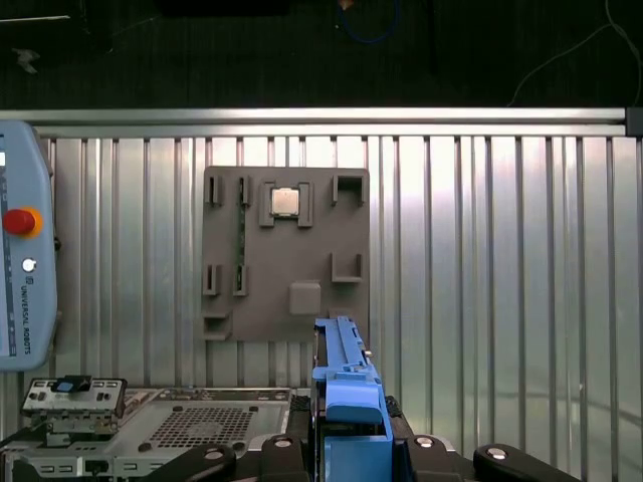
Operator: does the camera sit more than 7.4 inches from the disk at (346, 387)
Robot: No.
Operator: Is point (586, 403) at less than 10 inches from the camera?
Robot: No.
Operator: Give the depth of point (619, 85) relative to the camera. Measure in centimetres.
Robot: ~135.4 centimetres.
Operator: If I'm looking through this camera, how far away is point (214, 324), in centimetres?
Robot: ~46.6 centimetres.
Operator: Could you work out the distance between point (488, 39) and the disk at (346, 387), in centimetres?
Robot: ~153.7 centimetres.
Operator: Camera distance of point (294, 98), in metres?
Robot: ~1.320 metres.
